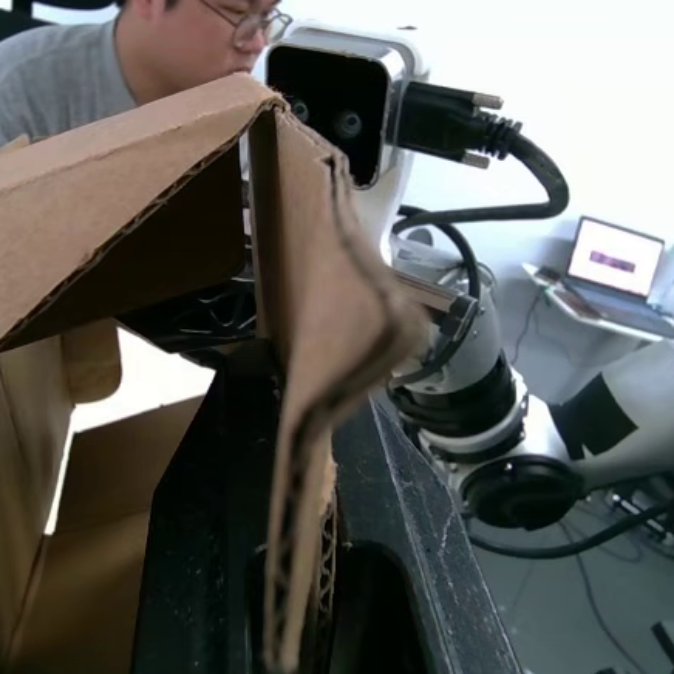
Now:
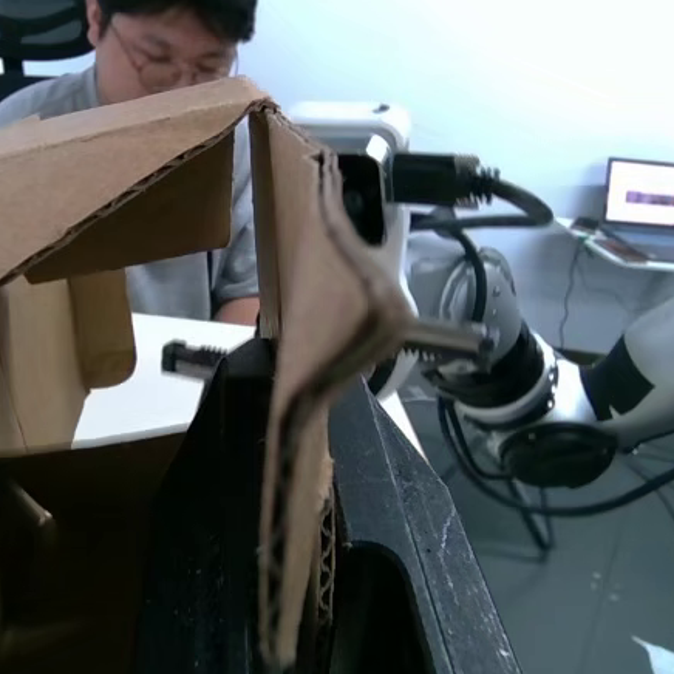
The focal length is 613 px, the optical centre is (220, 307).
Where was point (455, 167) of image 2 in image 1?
moved
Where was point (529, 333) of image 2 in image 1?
[505, 359]
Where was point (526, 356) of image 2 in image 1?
[501, 383]
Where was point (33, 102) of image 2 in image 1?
[45, 44]
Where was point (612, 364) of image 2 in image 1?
[587, 402]
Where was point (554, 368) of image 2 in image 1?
[525, 400]
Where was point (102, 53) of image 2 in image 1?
[121, 9]
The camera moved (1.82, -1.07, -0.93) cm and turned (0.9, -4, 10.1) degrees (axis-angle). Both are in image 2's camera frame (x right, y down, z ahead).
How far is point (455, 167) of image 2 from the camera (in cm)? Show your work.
Same point in image 1: it moved, so can't triangulate
Depth by eye ≈ 19.3 cm
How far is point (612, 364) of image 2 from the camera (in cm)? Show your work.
Same point in image 1: (587, 402)
Lens distortion: too large to triangulate
Depth by eye ≈ 34.9 cm
